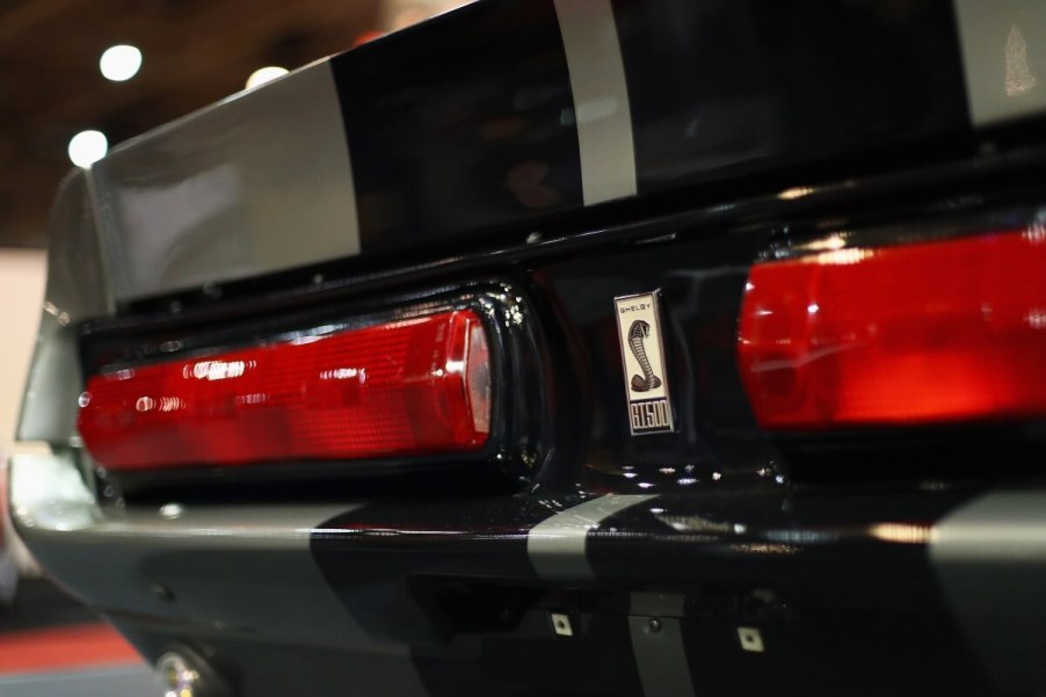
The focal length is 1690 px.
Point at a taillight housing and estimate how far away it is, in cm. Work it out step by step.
Location: (300, 399)
Endpoints: (78, 423), (492, 375)
Size in pixels = sqrt((492 - 78)**2 + (423 - 375)**2) = 417 px
Real size ~ 35.3 cm
Distance = focal length * real size / size in pixels = 1690 * 35.3 / 417 = 143.1 cm
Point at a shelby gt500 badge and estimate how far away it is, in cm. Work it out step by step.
Location: (644, 363)
Endpoints: (636, 295), (652, 433)
Size in pixels = sqrt((652 - 636)**2 + (433 - 295)**2) = 139 px
Real size ~ 10.5 cm
Distance = focal length * real size / size in pixels = 1690 * 10.5 / 139 = 127.7 cm
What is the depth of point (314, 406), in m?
1.42
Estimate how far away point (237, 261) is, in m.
1.51
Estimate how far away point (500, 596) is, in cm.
135.5
